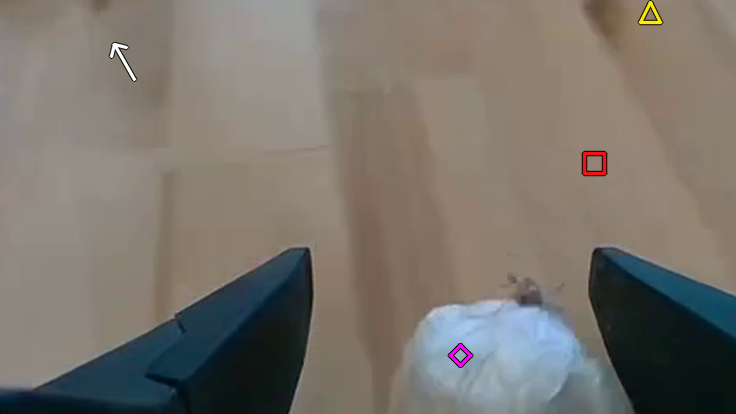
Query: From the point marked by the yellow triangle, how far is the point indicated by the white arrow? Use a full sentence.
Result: A straight line from the point marked by the yellow triangle to the point indicated by the white arrow would be 181 mm long.
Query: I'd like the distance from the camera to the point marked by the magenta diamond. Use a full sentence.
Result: In this image, the depth of the point marked by the magenta diamond is roughly 88 mm.
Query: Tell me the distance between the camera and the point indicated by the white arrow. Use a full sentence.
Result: In this image, the depth of the point indicated by the white arrow is roughly 182 mm.
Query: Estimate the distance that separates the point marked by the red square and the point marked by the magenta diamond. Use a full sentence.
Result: The estimated distance from the point marked by the magenta diamond to the point marked by the red square is 85 mm.
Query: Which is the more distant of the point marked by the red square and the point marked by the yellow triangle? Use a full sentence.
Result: Between the point marked by the red square and the point marked by the yellow triangle, the one lying at greater depth is the point marked by the yellow triangle.
